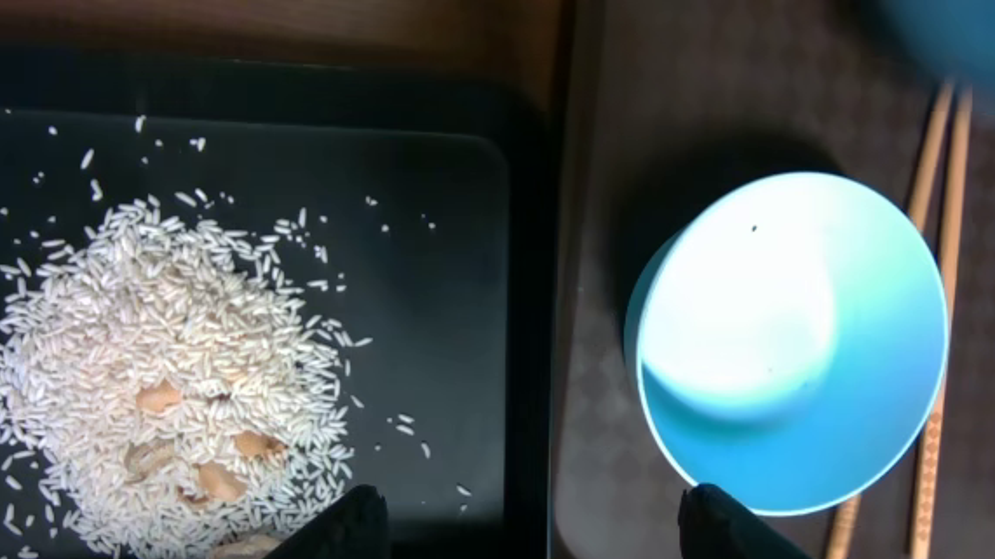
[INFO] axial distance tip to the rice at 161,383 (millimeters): 94
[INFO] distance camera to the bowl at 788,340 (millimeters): 244
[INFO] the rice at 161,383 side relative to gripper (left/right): left
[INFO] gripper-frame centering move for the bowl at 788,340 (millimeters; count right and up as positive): 112, -45
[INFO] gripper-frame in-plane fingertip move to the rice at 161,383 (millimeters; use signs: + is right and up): -128, -36
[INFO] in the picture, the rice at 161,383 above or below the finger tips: above
